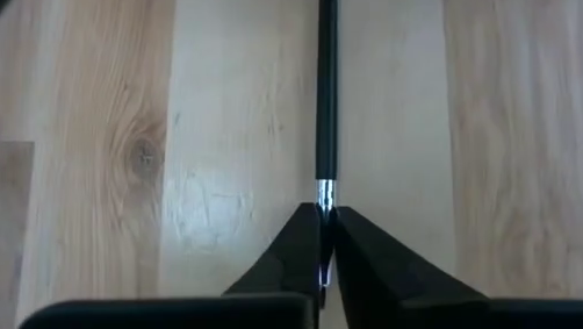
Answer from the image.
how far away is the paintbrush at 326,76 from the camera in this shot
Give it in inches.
3.6 inches.
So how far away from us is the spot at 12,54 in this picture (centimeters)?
9.7 centimeters.
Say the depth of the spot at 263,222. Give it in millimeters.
91 millimeters.
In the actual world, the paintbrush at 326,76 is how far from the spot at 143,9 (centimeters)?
5.0 centimeters.
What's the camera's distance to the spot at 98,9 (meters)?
0.096 meters.
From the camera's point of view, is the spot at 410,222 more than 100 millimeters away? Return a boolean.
False
